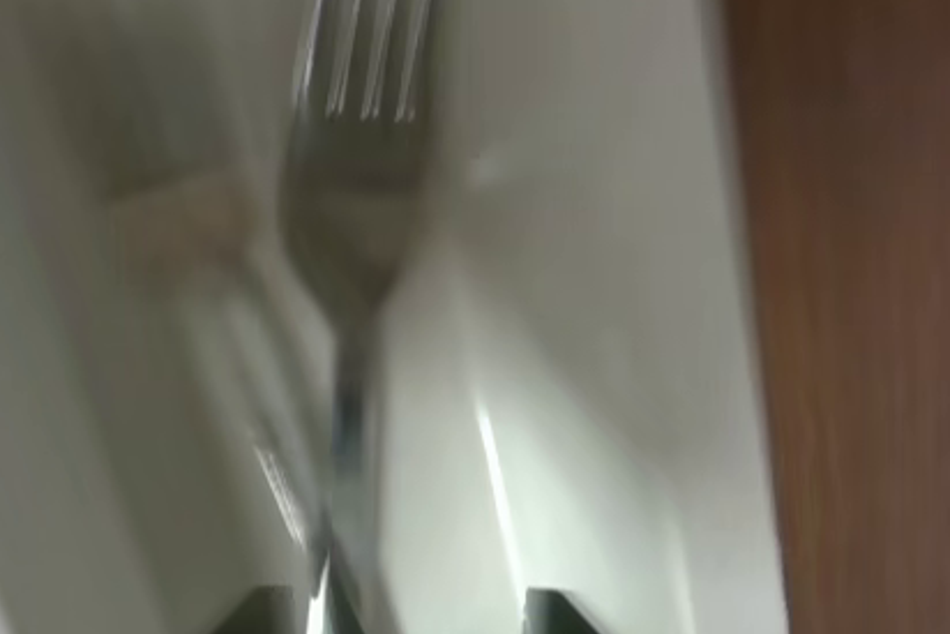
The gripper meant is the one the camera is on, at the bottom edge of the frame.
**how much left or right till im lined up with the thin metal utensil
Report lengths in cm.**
left 0.7cm

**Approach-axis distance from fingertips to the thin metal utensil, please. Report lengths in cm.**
around 7.7cm

